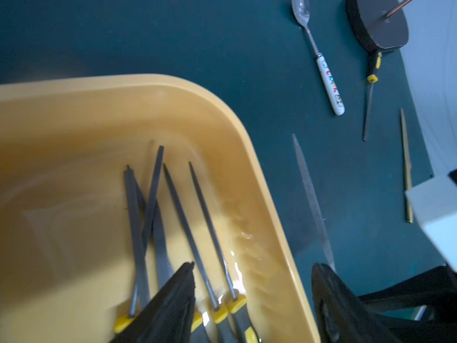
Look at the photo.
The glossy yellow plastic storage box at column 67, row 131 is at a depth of 106 millimeters.
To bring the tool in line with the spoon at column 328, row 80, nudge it right.
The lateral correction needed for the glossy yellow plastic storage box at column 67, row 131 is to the left.
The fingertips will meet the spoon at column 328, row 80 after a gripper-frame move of 101 millimeters to the right, 69 millimeters up and 232 millimeters forward.
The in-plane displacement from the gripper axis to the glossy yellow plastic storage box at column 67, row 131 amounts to 105 millimeters to the left and 57 millimeters up.
